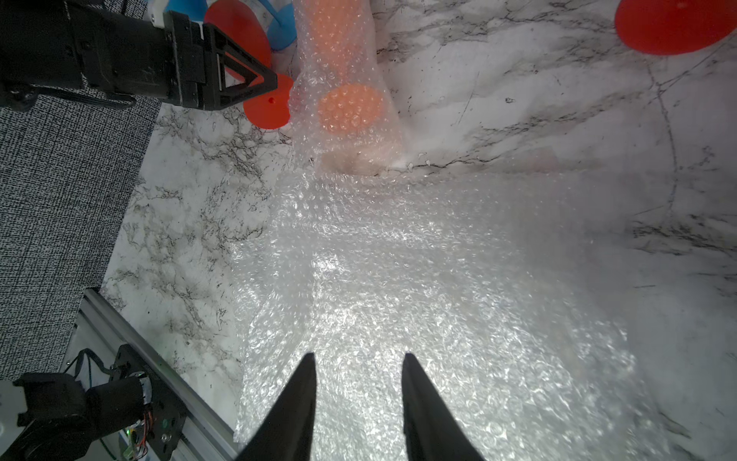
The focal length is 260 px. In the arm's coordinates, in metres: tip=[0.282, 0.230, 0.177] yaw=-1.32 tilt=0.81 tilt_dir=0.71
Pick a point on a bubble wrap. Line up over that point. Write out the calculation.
Bubble wrap: pixel (443, 269)
Where the gripper would land: (435, 324)
Offset right in the picture: about 0.011 m
Offset up in the picture: about 0.046 m
Picture right, in the arm's axes = (cos(yaw), sin(yaw)) = (cos(-1.32), sin(-1.32)) = (0.248, -0.969)
Picture up, in the arm's axes = (-sin(yaw), cos(yaw)) = (0.969, 0.248)
Move = offset right * picture right + offset up * picture up = 0.011 * (0.248, -0.969) + 0.046 * (0.969, 0.248) = (0.047, 0.001) m
Goal = tip + move = (0.282, 0.230) + (0.047, 0.001) = (0.329, 0.231) m
Distance to move = sqrt(0.047^2 + 0.001^2) = 0.047 m
Lined up before moving (within 0.02 m)? 0.047 >= 0.02, so no
